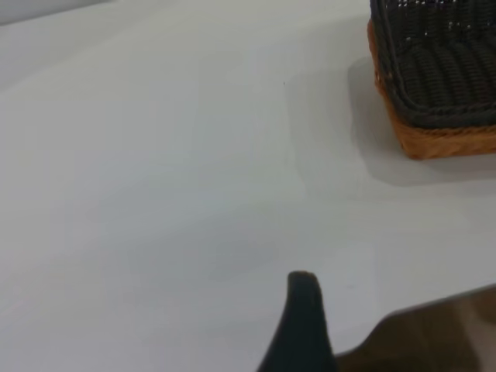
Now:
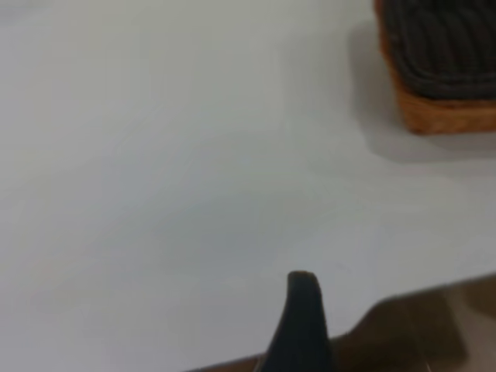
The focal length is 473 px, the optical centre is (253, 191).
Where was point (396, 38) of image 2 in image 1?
[390, 75]
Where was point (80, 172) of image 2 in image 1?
[106, 206]
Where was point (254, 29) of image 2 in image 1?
[260, 67]
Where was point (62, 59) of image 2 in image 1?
[85, 102]
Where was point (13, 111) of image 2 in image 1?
[42, 152]
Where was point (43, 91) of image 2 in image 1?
[68, 132]
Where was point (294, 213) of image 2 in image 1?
[304, 237]
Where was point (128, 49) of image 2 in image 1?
[145, 91]
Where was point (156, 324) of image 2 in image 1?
[181, 344]
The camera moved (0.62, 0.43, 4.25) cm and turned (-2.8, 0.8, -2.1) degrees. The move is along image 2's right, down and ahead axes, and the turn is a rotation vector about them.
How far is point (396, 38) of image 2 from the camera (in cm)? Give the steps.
Match in image 1: (390, 75)
Lens distortion: small
Without the rotation = (390, 75) rotated by (2.8, -0.8, 2.1) degrees = (389, 56)
Disparity in y = 56 − 38 = 18 px
Pixels from centre = 56 − 191 = -135 px
Depth = (focal length × move down − pixels from centre × move ahead) ÷ disparity = (473 × 0.43 − (-135) × 4.25) ÷ 18 = (203.39 − (-573.75)) ÷ 18 = 777.14 ÷ 18 = 43.2 cm
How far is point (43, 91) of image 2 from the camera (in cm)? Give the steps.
Match in image 1: (68, 132)
Lens distortion: small
Without the rotation = (68, 132) rotated by (2.8, -0.8, 2.1) degrees = (62, 101)
Disparity in x = 62 − 43 = 19 px
Pixels from centre = 62 − 253 = -191 px
Depth = (focal length × move right − pixels from centre × move ahead) ÷ disparity = (473 × 0.62 − (-191) × 4.25) ÷ 19 = (293.26 − (-811.75)) ÷ 19 = 1105.01 ÷ 19 = 58.2 cm
